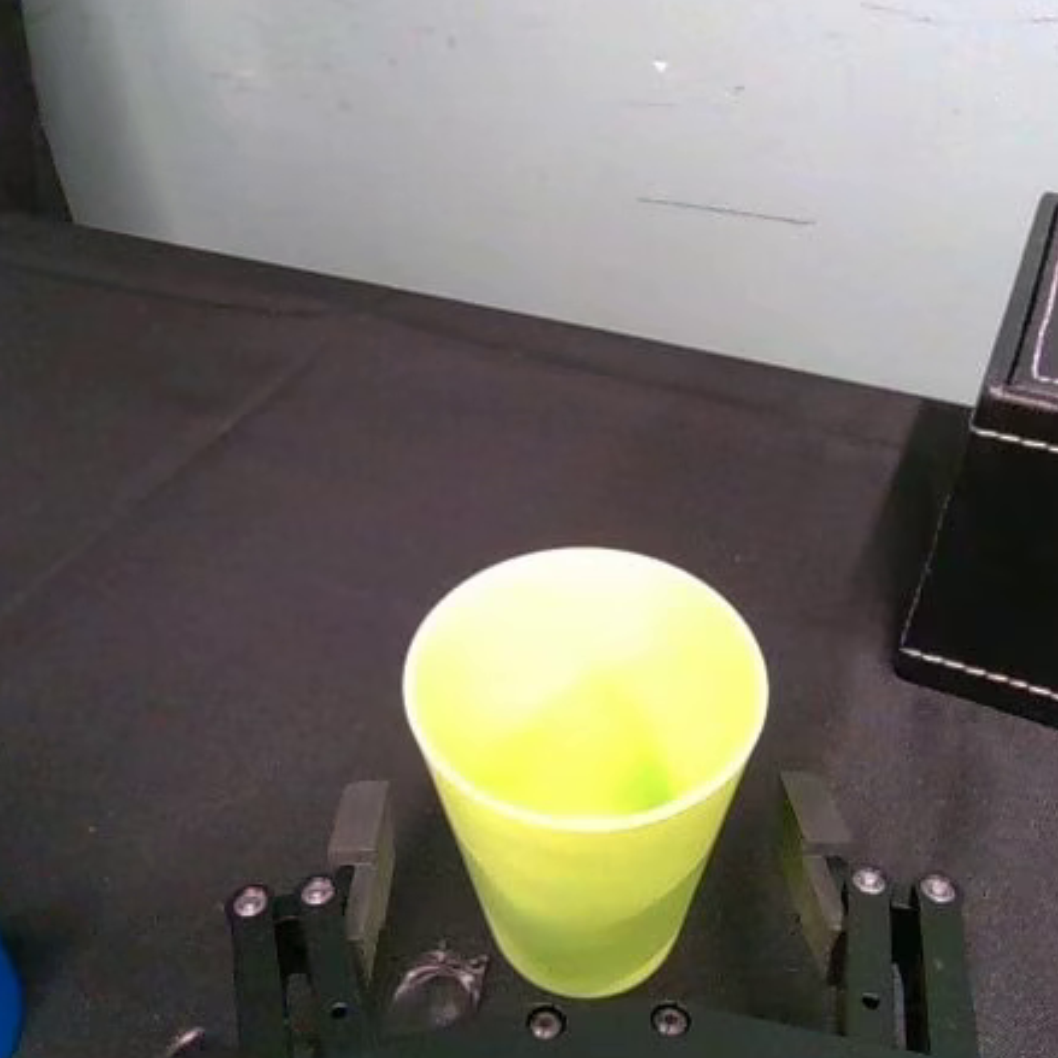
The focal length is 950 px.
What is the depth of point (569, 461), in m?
0.351
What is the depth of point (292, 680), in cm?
27.5
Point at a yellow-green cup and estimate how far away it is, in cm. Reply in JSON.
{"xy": [586, 690], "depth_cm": 20.3}
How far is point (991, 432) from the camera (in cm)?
21.1
